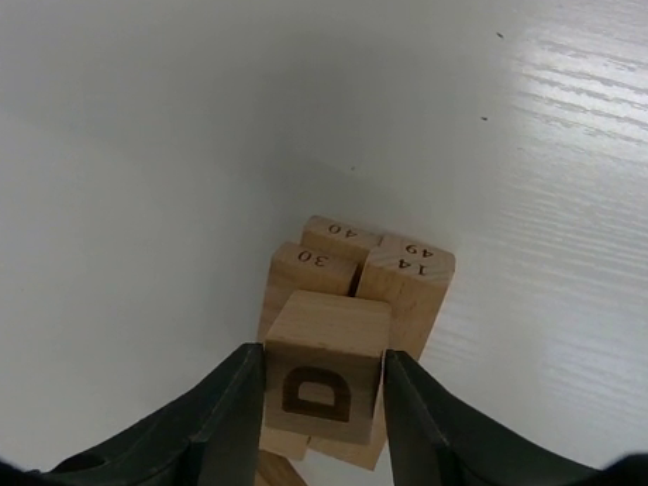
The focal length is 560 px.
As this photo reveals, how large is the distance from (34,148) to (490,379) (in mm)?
183

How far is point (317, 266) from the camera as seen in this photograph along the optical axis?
165 millimetres

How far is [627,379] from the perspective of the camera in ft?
0.597

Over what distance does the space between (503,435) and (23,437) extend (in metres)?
0.255

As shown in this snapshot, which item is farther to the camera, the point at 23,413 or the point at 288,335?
the point at 23,413

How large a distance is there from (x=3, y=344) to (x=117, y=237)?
0.086 m

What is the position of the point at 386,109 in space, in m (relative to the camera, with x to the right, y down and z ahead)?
(0.019, -0.040, 0.169)

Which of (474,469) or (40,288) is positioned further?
(40,288)

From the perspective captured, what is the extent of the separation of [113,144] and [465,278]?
12.8cm

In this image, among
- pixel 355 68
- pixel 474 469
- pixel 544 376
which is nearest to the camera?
pixel 474 469

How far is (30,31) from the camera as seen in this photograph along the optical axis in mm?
185

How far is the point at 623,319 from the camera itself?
0.575 feet

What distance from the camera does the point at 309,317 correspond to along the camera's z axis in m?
0.146

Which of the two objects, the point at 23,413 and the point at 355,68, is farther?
the point at 23,413

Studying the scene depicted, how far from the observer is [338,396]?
5.43 inches

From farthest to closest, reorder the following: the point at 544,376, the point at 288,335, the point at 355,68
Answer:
1. the point at 544,376
2. the point at 355,68
3. the point at 288,335

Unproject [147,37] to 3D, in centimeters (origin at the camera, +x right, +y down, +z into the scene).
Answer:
(-5.5, -6.4, 17.7)

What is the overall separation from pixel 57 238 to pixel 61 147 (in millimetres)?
37

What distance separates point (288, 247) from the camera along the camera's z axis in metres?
0.173

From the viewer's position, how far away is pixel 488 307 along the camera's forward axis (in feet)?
0.604

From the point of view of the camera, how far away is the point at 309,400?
14.0 cm

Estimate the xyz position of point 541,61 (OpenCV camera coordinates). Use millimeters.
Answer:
(60, -50, 155)
